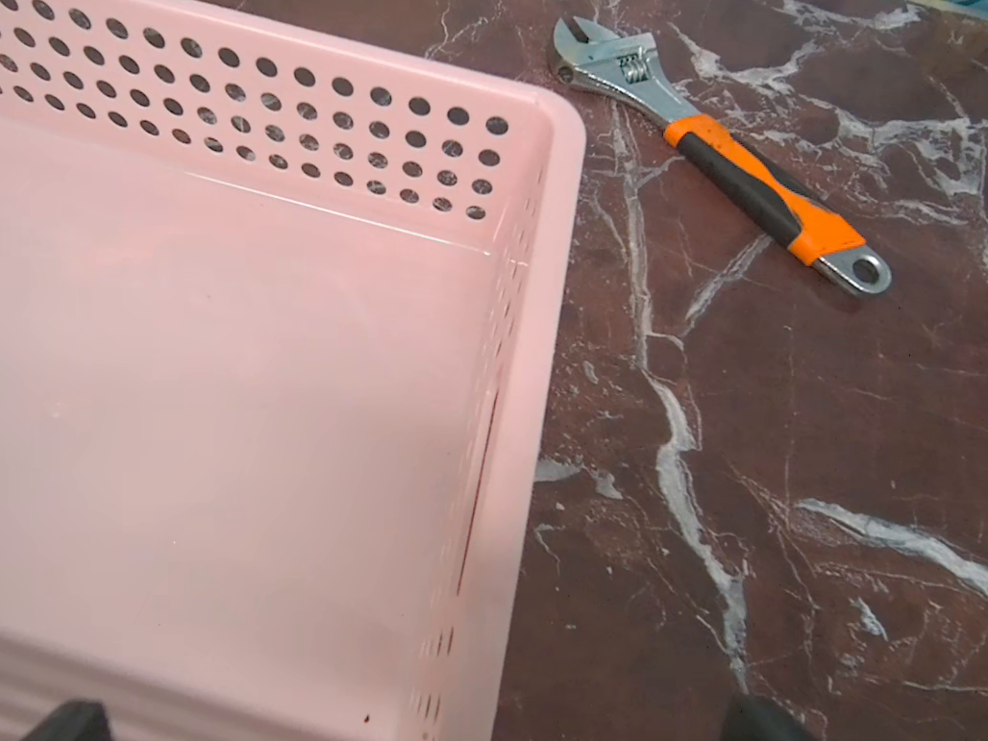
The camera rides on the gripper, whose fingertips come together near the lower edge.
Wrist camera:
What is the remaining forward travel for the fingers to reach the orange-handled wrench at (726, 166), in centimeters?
About 26.3 cm.
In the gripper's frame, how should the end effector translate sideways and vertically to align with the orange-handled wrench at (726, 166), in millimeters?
150 mm right / 26 mm up.
